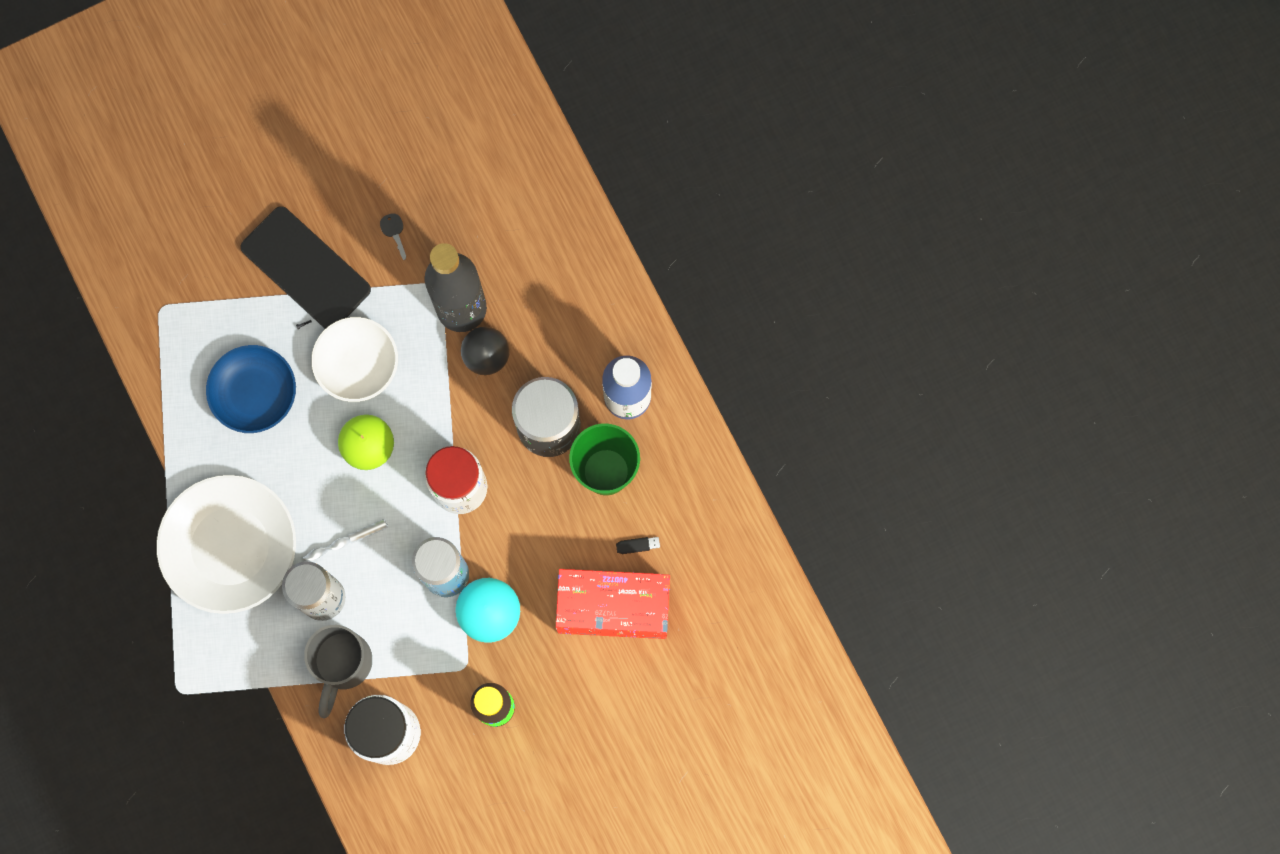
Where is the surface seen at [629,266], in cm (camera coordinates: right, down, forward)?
(-1.2, -19.0, 261.6)

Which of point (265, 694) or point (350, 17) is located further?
point (265, 694)

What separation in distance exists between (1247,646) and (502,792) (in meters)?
1.258

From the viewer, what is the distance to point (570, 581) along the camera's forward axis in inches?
97.19

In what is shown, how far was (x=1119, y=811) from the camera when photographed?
10.389ft

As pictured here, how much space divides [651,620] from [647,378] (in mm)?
271

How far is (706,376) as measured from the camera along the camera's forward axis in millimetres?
3284

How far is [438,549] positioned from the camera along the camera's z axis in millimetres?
2418

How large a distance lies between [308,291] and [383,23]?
345 millimetres

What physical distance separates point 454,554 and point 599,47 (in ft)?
3.966

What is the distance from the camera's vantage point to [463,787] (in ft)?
8.218

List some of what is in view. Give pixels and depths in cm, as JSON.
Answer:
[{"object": "plate", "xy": [226, 544], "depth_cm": 255.1}, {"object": "bottle", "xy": [627, 387], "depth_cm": 246.5}]

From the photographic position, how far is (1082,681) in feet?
10.500

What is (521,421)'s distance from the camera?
8.104 ft

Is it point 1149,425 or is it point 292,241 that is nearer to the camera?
point 292,241

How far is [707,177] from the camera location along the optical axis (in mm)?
3340

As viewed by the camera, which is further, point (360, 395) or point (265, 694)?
point (265, 694)

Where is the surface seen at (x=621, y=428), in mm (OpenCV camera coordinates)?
(-21, 2, 2486)
